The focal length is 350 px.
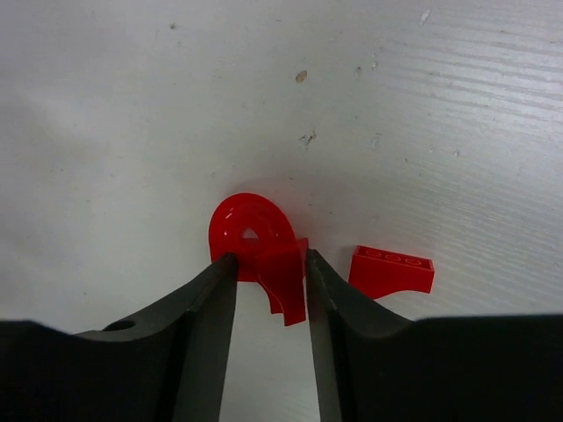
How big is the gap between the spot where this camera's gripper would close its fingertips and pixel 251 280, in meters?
0.020

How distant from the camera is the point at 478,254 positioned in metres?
0.139

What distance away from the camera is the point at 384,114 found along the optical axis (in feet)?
0.467

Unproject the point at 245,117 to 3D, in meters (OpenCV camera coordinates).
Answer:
(-0.017, -0.045, 0.162)

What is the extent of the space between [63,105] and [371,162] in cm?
17.4

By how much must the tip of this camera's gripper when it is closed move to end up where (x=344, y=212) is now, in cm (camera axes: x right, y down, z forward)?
(3.2, -2.0, 0.5)

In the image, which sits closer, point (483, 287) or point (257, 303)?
point (483, 287)

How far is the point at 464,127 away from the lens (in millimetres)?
134

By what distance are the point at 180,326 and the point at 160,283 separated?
130 millimetres

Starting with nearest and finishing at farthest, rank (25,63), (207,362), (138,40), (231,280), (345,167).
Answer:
(207,362)
(231,280)
(345,167)
(138,40)
(25,63)

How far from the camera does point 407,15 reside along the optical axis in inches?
5.26

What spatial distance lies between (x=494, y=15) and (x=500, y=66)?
0.71 inches

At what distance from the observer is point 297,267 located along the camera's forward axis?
0.484 feet

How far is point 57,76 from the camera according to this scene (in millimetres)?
194

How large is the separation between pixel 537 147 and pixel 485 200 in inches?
1.01

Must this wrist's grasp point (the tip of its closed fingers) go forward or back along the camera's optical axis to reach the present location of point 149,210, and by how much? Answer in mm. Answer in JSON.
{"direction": "forward", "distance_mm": 39}

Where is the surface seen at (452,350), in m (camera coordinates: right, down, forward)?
(0.016, 0.013, 0.032)

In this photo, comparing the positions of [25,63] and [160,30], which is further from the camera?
[25,63]

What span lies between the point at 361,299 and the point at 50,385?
7.1cm

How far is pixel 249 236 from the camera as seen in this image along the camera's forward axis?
16.6 centimetres

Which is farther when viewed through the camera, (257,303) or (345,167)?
(257,303)

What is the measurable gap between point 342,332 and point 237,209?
103 mm

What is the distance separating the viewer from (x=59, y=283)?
22.1cm

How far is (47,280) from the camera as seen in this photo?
0.734 feet

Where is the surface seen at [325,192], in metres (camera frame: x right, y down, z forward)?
(0.019, -0.010, 0.156)

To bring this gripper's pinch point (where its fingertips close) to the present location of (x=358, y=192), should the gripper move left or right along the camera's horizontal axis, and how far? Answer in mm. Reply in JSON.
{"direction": "right", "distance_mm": 38}

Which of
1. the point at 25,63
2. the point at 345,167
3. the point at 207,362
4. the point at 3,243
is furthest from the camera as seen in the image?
the point at 3,243
